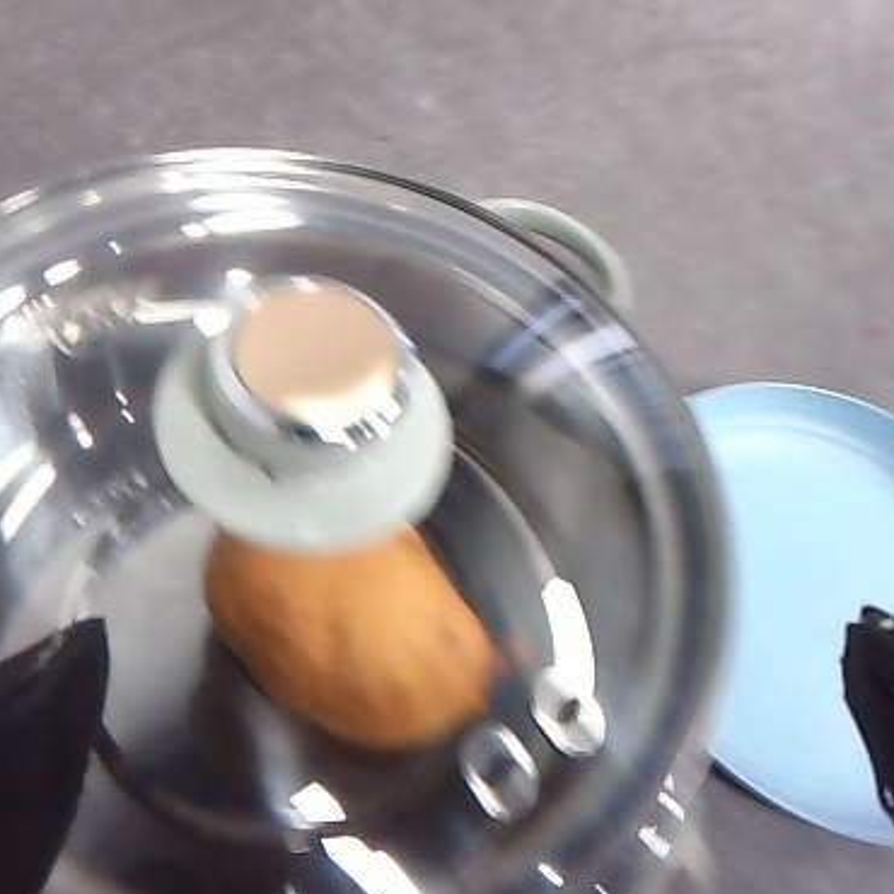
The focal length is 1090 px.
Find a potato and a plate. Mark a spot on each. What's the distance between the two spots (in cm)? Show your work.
Potato: pixel (358, 641), depth ≈ 31.1 cm
Plate: pixel (854, 508), depth ≈ 49.7 cm
Offset across the image ≈ 20.5 cm
Depth offset = 49.7 − 31.1 = 18.6 cm
Total distance = √(offset across the image² + depth offset²) = √(20.5² + 18.6²) = 27.7 cm
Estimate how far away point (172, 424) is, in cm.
26.0
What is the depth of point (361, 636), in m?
0.312
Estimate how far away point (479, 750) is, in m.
0.316
